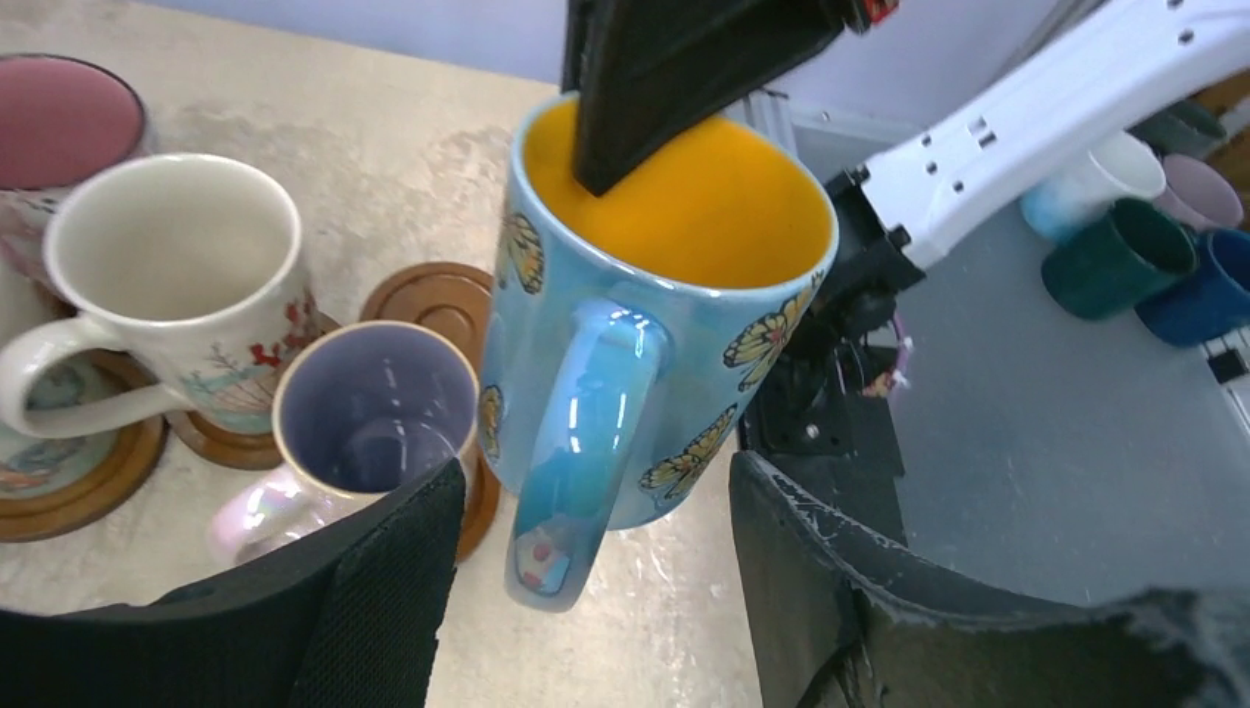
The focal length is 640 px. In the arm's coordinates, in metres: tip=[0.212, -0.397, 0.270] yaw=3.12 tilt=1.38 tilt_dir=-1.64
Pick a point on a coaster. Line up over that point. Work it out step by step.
Coaster: at (40, 516)
Where the gripper would land: (601, 467)
Offset right in the picture ≈ -0.248 m
Offset up in the picture ≈ 0.041 m (as if seen from straight overhead; perspective puts the point's pixel below the landing spot)
Picture right, in the arm's axes = (cos(yaw), sin(yaw)) = (cos(3.12), sin(3.12)) = (-1.000, 0.022)
Picture up, in the arm's axes = (-sin(yaw), cos(yaw)) = (-0.022, -1.000)
Move = offset right * picture right + offset up * picture up = -0.248 * (-1.000, 0.022) + 0.041 * (-0.022, -1.000) = (0.247, -0.046) m
Target = tip + move = (0.212, -0.397) + (0.247, -0.046) = (0.459, -0.443) m
Length of the move = sqrt(0.247^2 + (-0.046)^2) = 0.251 m
Lined up before moving (within 0.02 m)? 0.251 >= 0.02, so no
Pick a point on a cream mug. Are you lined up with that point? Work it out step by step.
Cream mug: at (171, 242)
Where the gripper would land: (601, 467)
Offset right in the picture ≈ -0.194 m
Offset up in the picture ≈ 0.155 m
Picture right, in the arm's axes = (cos(yaw), sin(yaw)) = (cos(3.12), sin(3.12)) = (-1.000, 0.022)
Picture up, in the arm's axes = (-sin(yaw), cos(yaw)) = (-0.022, -1.000)
Move = offset right * picture right + offset up * picture up = -0.194 * (-1.000, 0.022) + 0.155 * (-0.022, -1.000) = (0.191, -0.159) m
Target = tip + move = (0.212, -0.397) + (0.191, -0.159) = (0.403, -0.556) m
Length of the move = sqrt(0.191^2 + (-0.159)^2) = 0.249 m
Lined up (within 0.02 m)? 0.249 >= 0.02, so no
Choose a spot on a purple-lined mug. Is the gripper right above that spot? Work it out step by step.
Purple-lined mug: at (375, 404)
Where the gripper would land: (601, 467)
Offset right in the picture ≈ -0.094 m
Offset up in the picture ≈ 0.106 m
Picture right, in the arm's axes = (cos(yaw), sin(yaw)) = (cos(3.12), sin(3.12)) = (-1.000, 0.022)
Picture up, in the arm's axes = (-sin(yaw), cos(yaw)) = (-0.022, -1.000)
Move = offset right * picture right + offset up * picture up = -0.094 * (-1.000, 0.022) + 0.106 * (-0.022, -1.000) = (0.092, -0.108) m
Target = tip + move = (0.212, -0.397) + (0.092, -0.108) = (0.304, -0.505) m
Length of the move = sqrt(0.092^2 + (-0.108)^2) = 0.142 m
Lined up (within 0.02 m)? 0.142 >= 0.02, so no
